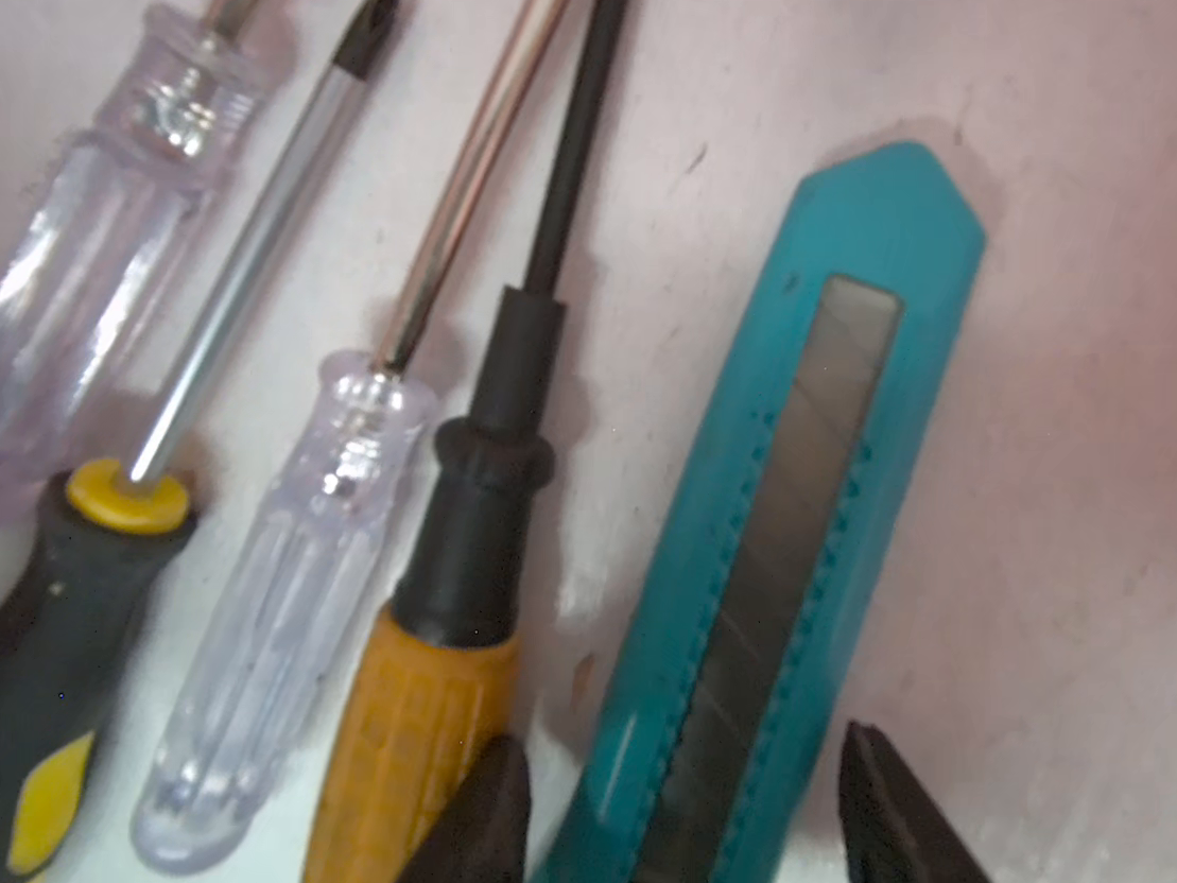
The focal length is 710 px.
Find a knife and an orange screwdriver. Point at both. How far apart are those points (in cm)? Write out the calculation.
Knife: pixel (796, 436), depth ~ 9.0 cm
Orange screwdriver: pixel (412, 723), depth ~ 9.0 cm
Difference in the image plane ~ 5.9 cm
Depth difference = 9.0 - 9.0 = 0.0 cm
Distance = sqrt(difference in the image plane**2 + depth difference**2) = sqrt(5.9**2 + 0.0**2) = 5.9 cm
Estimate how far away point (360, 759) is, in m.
0.090
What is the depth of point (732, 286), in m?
0.096
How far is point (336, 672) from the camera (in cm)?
10.7
